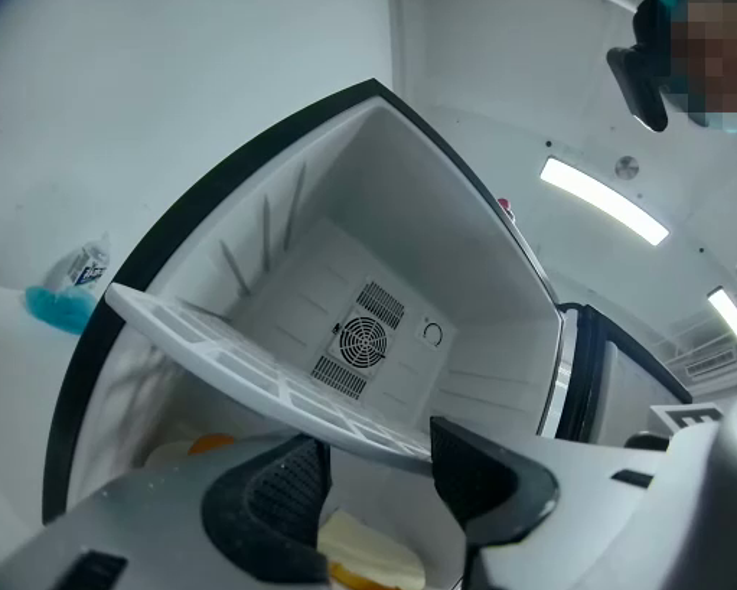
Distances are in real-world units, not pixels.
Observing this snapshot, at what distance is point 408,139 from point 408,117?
21 millimetres

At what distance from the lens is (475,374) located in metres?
0.320

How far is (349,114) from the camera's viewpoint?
144 millimetres

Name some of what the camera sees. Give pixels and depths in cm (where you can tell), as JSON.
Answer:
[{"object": "white plastic lattice shelf", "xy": [241, 361]}, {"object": "round fan grille", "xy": [361, 342], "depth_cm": 32.5}]

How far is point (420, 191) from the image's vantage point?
222 millimetres

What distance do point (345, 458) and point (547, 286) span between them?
15.24 inches

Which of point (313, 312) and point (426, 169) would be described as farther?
point (313, 312)

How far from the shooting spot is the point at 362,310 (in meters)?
0.342

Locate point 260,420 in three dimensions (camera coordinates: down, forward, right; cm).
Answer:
(16.3, 24.3, -14.3)

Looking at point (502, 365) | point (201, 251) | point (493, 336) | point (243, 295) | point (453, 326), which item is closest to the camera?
point (201, 251)

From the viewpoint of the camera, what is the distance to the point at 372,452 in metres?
0.078

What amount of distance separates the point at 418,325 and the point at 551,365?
222 millimetres

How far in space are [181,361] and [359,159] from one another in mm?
239

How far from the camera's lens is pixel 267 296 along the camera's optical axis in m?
0.283

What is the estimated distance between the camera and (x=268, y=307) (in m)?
0.282

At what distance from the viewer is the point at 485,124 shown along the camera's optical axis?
154.1 cm

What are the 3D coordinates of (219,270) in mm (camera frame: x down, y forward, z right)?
(-17, 130, -99)

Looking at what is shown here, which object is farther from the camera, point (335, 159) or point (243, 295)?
point (243, 295)
